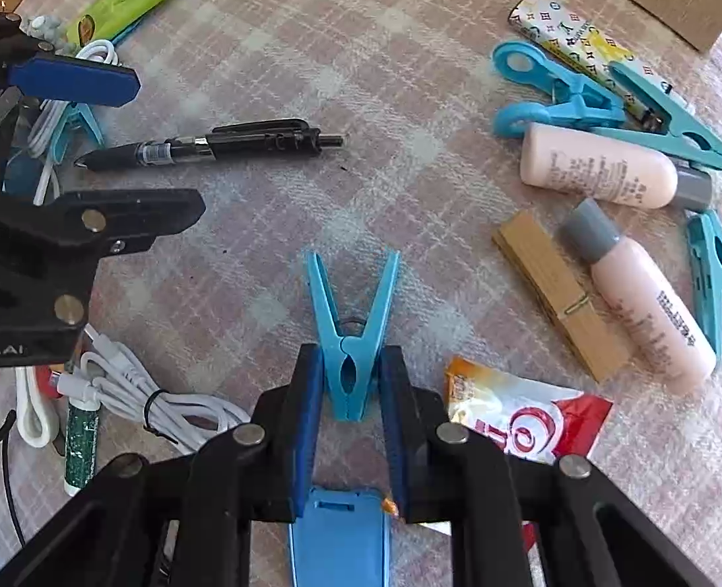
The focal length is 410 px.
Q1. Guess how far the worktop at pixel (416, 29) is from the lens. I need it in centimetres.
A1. Depth: 14.7 cm.

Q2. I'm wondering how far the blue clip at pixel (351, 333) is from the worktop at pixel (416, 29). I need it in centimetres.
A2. Approximately 12.9 cm.

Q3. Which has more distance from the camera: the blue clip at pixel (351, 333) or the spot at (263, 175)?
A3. The spot at (263, 175).

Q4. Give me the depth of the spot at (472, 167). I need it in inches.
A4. I'd say 5.5 in.

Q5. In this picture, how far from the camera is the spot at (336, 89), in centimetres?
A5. The depth is 15.3 cm.

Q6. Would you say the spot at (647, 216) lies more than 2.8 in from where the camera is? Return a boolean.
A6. True

